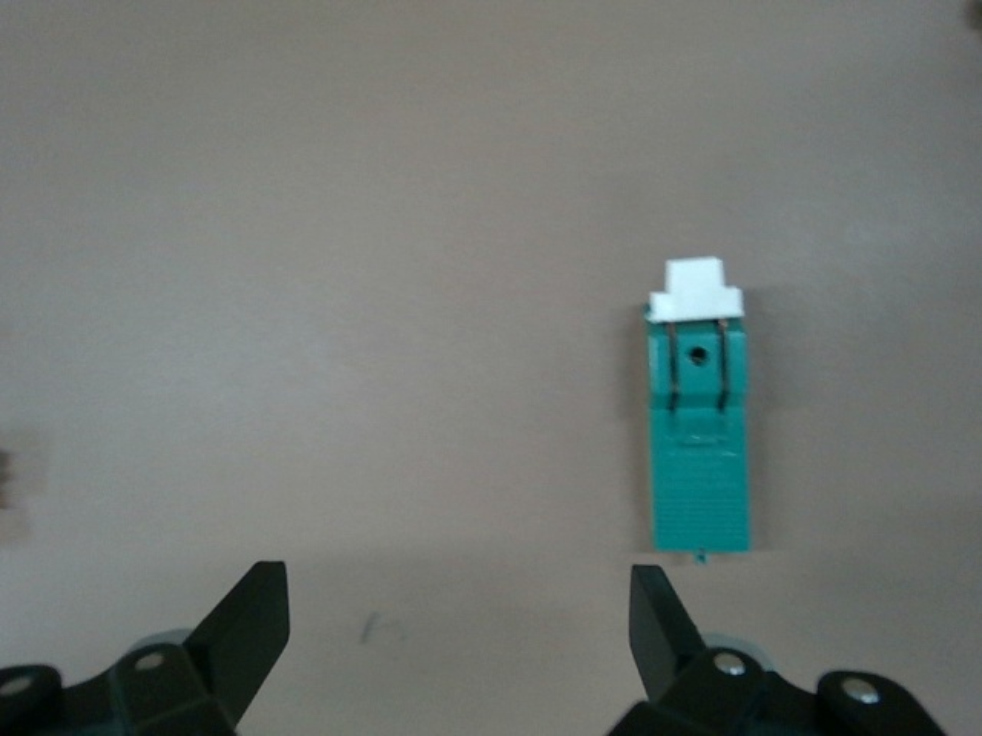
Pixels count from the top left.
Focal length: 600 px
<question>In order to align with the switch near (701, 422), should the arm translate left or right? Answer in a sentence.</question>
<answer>With respect to the fingers, the switch near (701, 422) is located on the right.</answer>
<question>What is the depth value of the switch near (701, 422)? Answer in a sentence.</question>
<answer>Seen from the camera, the switch near (701, 422) lies at a depth of 0.278 m.</answer>
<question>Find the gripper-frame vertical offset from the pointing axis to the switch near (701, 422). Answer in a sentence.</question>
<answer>In the gripper's frame, the switch near (701, 422) sits relative to its pointing line, up or down, at 0.030 m up.</answer>
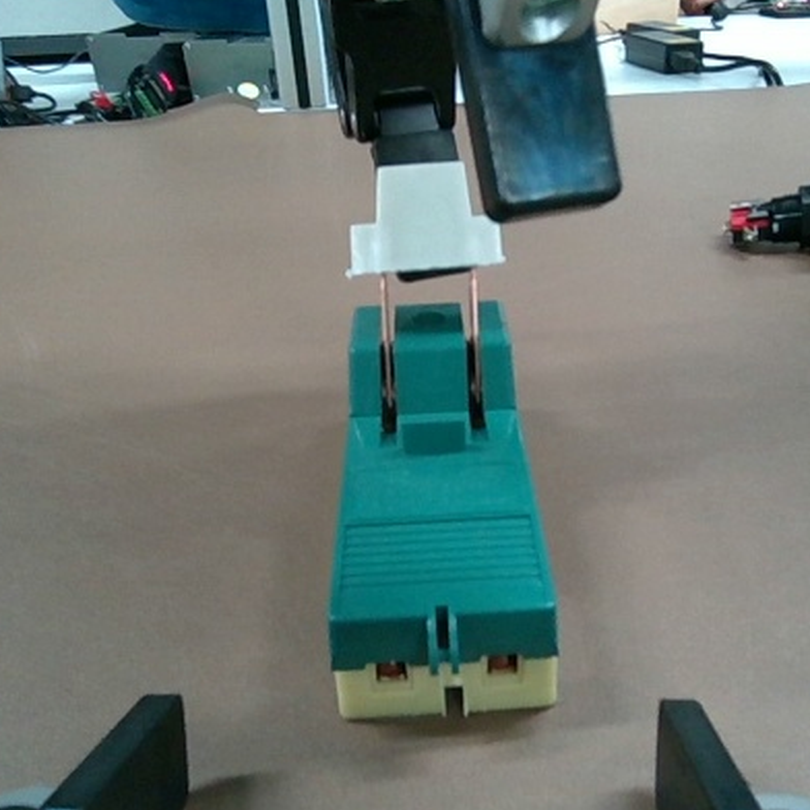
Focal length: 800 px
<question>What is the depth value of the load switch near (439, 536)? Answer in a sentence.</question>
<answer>Seen from the camera, the load switch near (439, 536) lies at a depth of 0.165 m.</answer>
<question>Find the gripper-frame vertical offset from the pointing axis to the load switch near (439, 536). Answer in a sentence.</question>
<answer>In the gripper's frame, the load switch near (439, 536) sits relative to its pointing line, up or down, at 0.042 m up.</answer>
